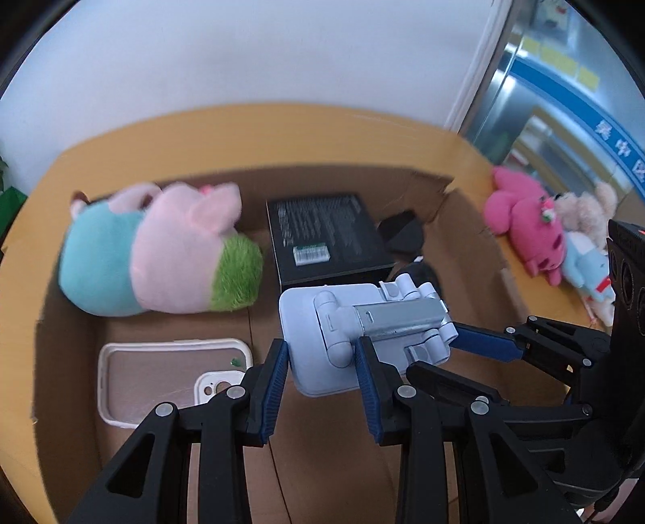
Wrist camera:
Tell me the distance between the camera and the spot at (419, 310). Use centimetres. -> That's 13.8 centimeters.
Determine the distance from the black carton at pixel (326, 241) to the white phone case at pixel (161, 375). Use centimetres. -> 18.6 centimeters
Does the camera see the white phone case at pixel (161, 375) from a shorter distance than the spot at (424, 377)? -> no
Check which of the black carton at pixel (326, 241) and the spot at (286, 475) is farther from the camera. -> The black carton at pixel (326, 241) is the more distant one.
Compute the depth of the spot at (466, 167) in camera coordinates. Use centimetres. -> Close to 51.4 centimeters.
From the spot at (424, 377), how far is the spot at (286, 475)? Use centimetres. -> Looks like 13.1 centimeters.
What is the true 3D distance from the spot at (344, 360) to the spot at (466, 167)? Use centimetres. -> Approximately 63.0 centimeters.
